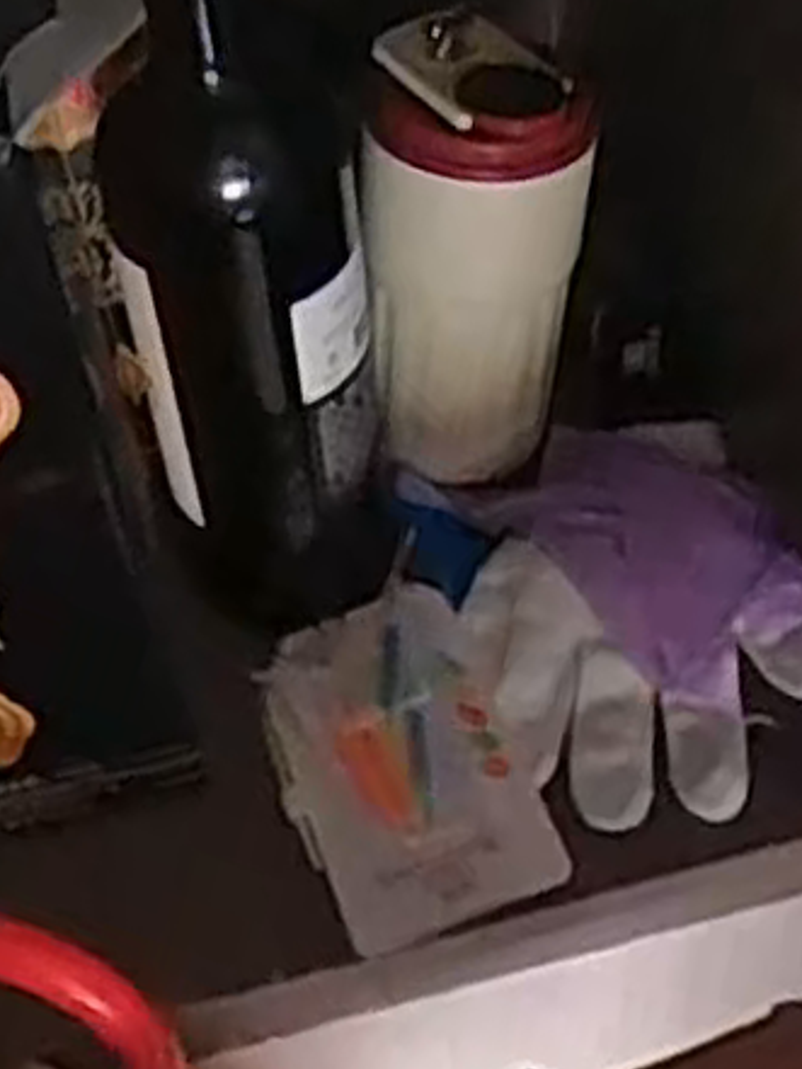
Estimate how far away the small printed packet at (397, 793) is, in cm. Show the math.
Opposite edges: (330, 622), (474, 924)
Actual size: about 10.6 cm
Apparent size = sqrt((474 - 330)^2 + (924 - 622)^2) = 335 px
Focal length: about 1690 px
Distance = focal length * actual size / apparent size = 1690 * 10.6 / 335 = 53.5 cm
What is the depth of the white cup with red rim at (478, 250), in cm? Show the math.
Opposite edges: (478, 13), (478, 487)
Actual size: about 16.3 cm
Apparent size = 487 - 13 = 474 px
Distance = focal length * actual size / apparent size = 1690 * 16.3 / 474 = 58.1 cm
